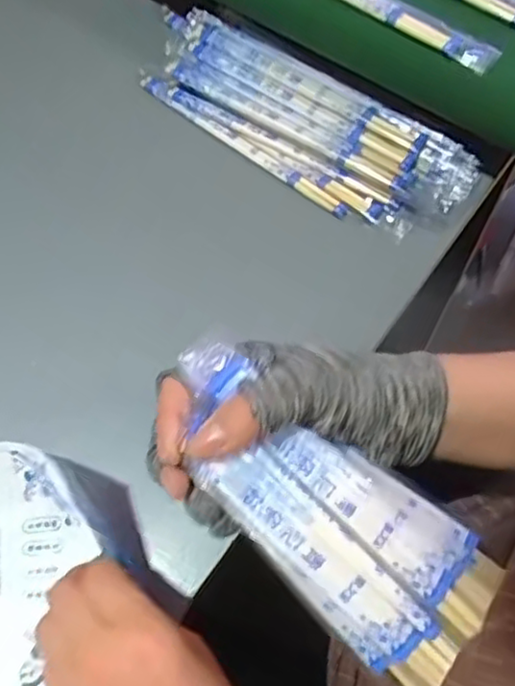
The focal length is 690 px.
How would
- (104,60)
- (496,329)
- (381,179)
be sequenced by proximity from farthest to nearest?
(496,329), (104,60), (381,179)

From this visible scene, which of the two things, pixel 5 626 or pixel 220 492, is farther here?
pixel 5 626

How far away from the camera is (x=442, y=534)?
1.145 feet

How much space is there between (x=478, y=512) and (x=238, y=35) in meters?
0.384

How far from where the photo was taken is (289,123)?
18.60 inches

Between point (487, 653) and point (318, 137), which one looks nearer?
point (487, 653)

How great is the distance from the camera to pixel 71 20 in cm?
54.3

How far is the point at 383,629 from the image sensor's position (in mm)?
321

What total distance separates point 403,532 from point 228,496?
85mm

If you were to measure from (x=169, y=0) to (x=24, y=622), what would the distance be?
1.566ft

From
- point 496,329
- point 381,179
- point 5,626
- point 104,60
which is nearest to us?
point 5,626

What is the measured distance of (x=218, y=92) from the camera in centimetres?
48.3

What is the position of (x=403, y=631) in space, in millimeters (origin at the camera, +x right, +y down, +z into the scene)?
(67, 133, 321)

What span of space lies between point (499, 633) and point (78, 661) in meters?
0.189

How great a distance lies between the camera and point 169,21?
53.8 centimetres

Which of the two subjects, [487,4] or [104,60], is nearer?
[487,4]

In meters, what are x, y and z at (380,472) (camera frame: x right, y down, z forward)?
(0.061, 0.065, 0.345)

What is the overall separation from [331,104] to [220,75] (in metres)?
0.085

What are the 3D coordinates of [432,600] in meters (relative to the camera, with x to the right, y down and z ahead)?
(0.081, 0.119, 0.324)

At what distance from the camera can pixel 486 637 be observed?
0.261 meters

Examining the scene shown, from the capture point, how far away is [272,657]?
519mm

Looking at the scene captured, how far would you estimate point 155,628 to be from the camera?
1.055 ft

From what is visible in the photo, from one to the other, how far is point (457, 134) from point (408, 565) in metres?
0.281
